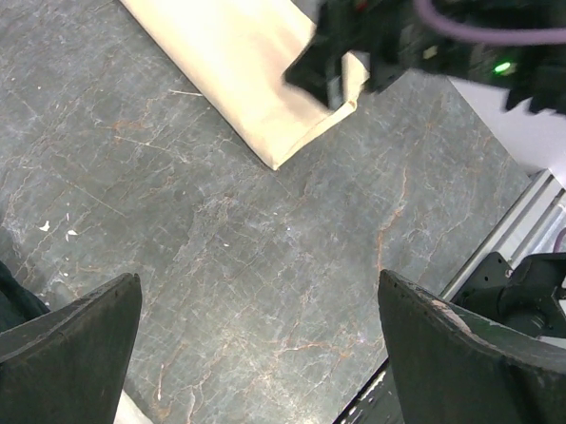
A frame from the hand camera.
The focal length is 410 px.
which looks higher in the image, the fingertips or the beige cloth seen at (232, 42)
the beige cloth seen at (232, 42)
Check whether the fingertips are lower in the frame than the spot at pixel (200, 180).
yes
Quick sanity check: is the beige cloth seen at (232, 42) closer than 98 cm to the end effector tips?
yes
